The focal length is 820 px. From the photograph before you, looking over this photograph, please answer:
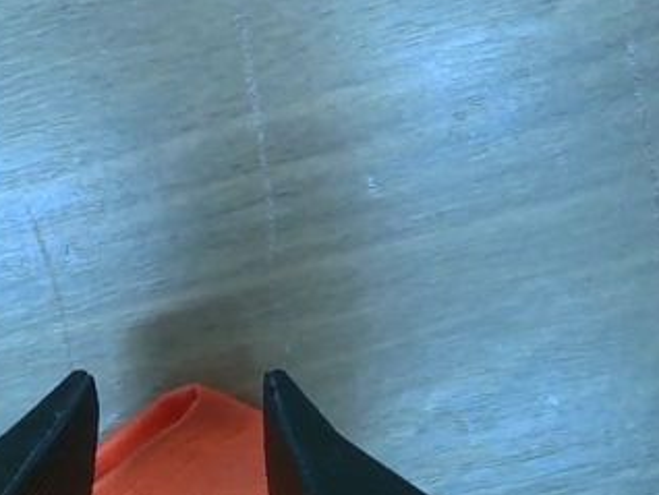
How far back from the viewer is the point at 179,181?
0.16 m

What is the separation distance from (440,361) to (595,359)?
0.03m

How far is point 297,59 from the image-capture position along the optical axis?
154 mm

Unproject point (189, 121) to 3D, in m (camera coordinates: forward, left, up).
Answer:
(0.154, 0.027, 0.024)

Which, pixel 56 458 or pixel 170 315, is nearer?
pixel 56 458

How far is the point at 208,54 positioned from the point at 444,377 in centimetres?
7.8

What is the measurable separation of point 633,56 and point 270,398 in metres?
0.09

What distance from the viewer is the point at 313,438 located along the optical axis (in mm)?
109

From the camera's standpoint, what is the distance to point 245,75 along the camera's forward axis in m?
0.15

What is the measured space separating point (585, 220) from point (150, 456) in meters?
0.10

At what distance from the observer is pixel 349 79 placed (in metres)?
0.15

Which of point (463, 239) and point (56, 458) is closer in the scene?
point (56, 458)

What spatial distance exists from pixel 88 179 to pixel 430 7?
0.07 m

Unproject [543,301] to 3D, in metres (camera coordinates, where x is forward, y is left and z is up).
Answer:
(0.164, -0.041, -0.011)

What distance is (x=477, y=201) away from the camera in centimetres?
16.0

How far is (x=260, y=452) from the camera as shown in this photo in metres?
0.16

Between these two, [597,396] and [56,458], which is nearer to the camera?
[56,458]

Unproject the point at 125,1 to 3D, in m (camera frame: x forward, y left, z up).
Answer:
(0.150, 0.038, 0.046)

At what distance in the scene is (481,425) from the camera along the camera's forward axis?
168mm

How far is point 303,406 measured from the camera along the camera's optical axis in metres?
0.12

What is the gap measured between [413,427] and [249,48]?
0.267 ft
